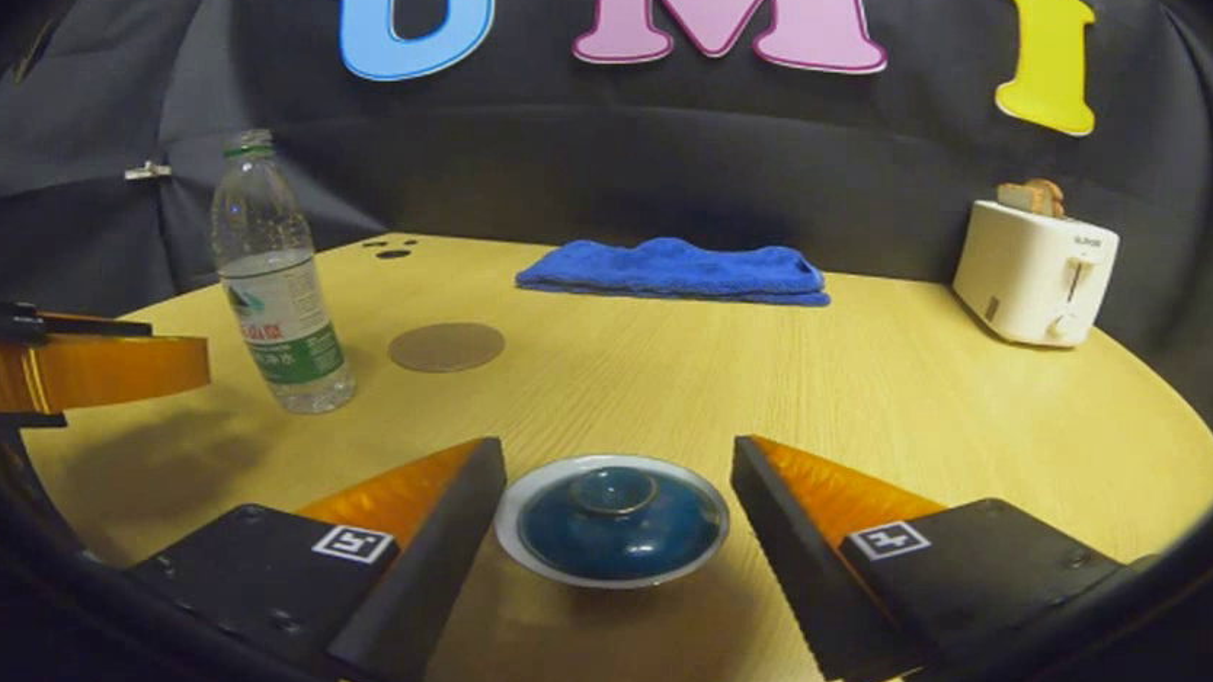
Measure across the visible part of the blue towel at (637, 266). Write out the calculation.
Real size ≈ 36.0 cm
Edge pixels: (536, 261), (824, 277)
Size in the image = sqrt((824 - 536)^2 + (277 - 261)^2) = 288 px
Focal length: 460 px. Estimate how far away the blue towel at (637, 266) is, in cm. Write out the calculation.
Distance = focal length * real size / size in the image = 460 * 36.0 / 288 = 57.5 cm
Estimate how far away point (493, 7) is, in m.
0.549
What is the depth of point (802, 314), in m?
0.479
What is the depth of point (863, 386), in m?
0.327
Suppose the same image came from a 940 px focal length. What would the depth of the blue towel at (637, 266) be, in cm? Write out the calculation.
Distance = focal length * real size / size in the image = 940 * 36.0 / 288 = 117.5 cm
